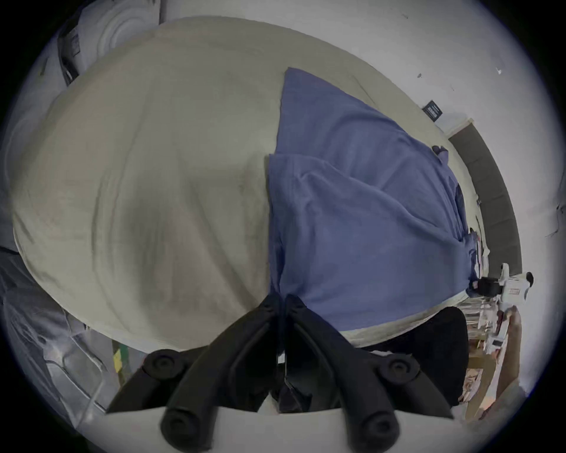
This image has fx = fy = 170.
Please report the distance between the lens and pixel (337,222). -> 16.4 cm.
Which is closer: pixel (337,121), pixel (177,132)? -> Pixel (177,132).
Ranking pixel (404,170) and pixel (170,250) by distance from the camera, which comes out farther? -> Pixel (404,170).
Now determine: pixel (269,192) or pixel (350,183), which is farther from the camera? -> Pixel (350,183).
